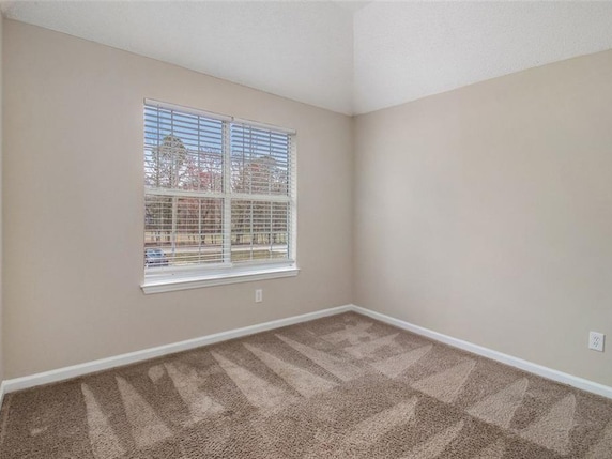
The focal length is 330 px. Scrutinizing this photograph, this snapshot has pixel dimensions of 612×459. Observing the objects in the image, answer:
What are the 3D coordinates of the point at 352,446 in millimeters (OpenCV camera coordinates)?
(240, 1129, 1723)

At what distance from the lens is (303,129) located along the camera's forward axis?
141 inches

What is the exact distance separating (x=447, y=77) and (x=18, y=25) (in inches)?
127

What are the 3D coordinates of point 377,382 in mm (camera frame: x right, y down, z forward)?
(509, 1099, 2386)

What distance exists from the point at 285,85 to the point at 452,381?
116 inches

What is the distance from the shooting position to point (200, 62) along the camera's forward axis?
2.75 meters

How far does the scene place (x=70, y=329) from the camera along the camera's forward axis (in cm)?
232

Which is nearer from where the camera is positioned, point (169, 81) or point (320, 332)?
point (169, 81)

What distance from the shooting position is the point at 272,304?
11.2ft

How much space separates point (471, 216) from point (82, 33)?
3.34 meters

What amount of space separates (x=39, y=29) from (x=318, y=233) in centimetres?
285

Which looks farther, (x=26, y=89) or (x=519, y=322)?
(x=519, y=322)

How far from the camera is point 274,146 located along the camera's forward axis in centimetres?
347

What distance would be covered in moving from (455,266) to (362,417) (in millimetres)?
1708

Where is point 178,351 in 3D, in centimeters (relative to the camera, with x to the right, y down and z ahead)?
(-109, 104, 280)

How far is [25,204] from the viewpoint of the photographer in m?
2.13

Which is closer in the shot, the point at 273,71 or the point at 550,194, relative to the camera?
the point at 550,194

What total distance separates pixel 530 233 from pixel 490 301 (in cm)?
65

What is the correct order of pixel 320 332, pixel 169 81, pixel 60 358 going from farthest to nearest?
pixel 320 332 → pixel 169 81 → pixel 60 358

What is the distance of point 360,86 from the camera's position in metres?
3.53

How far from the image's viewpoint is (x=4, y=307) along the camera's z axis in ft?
6.83

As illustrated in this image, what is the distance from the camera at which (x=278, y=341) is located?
308 cm

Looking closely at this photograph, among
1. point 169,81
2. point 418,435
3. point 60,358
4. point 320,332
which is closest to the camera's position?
point 418,435
